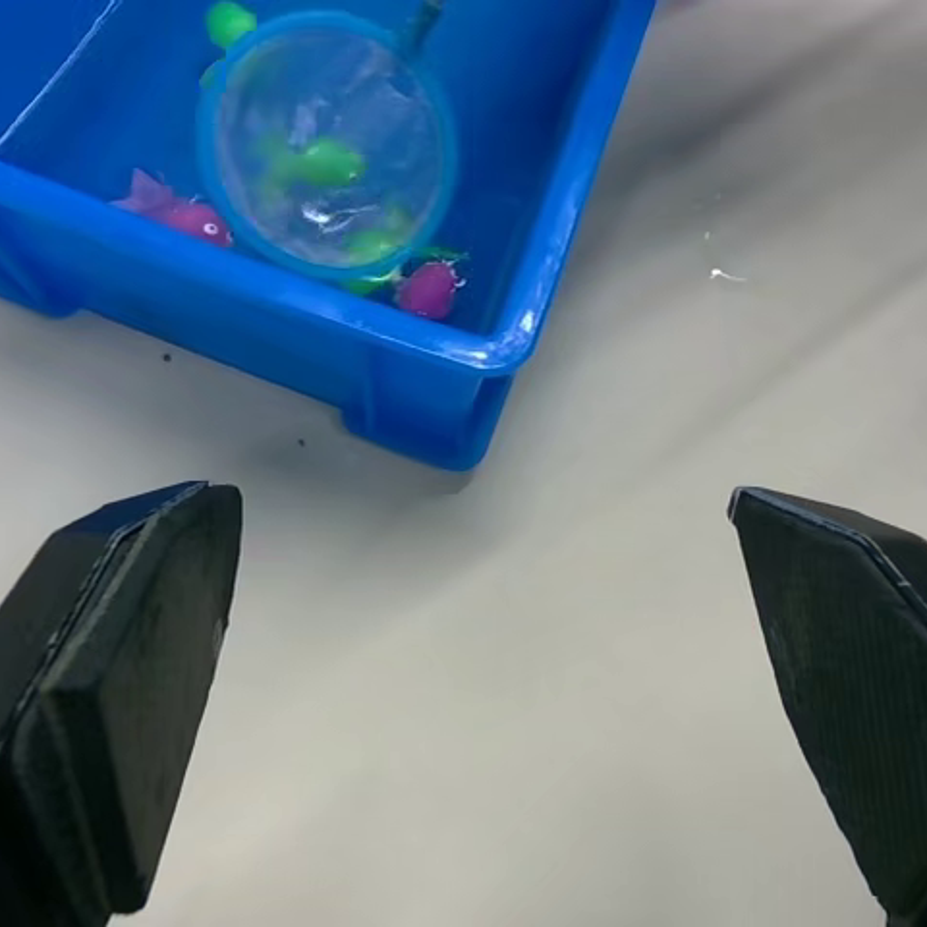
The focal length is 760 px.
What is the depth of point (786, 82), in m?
0.32
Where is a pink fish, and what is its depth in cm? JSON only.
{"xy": [427, 290], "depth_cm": 22.1}
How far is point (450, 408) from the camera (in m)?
0.20
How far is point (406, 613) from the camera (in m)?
0.22
